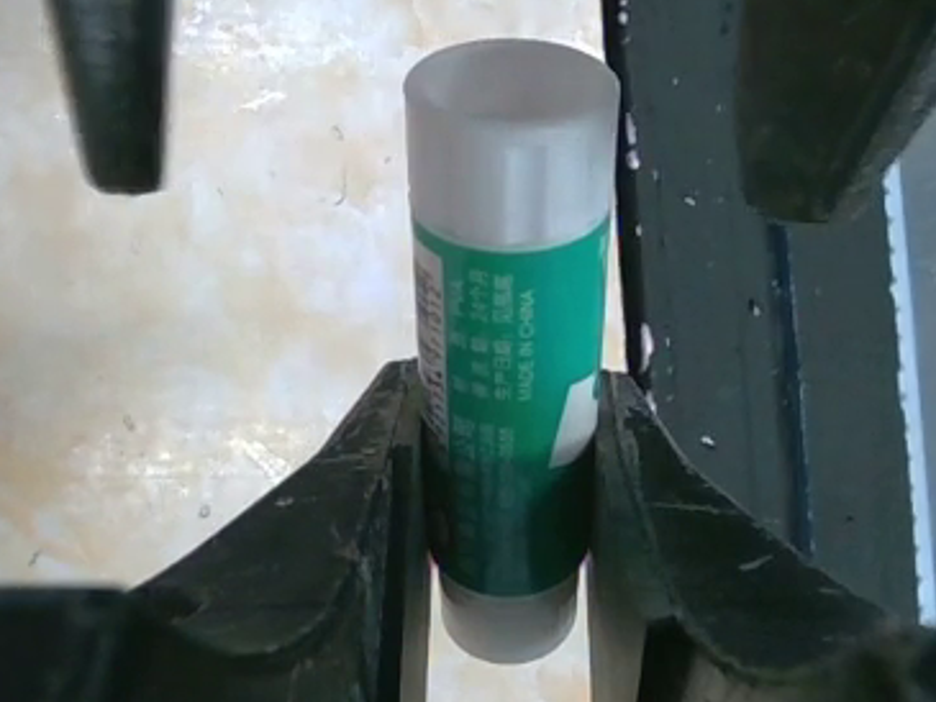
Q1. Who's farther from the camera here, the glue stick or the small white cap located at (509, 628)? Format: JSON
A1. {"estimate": "small white cap"}

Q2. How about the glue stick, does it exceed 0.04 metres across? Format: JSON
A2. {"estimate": false}

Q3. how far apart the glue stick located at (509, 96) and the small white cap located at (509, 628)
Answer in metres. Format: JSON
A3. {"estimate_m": 0.065}

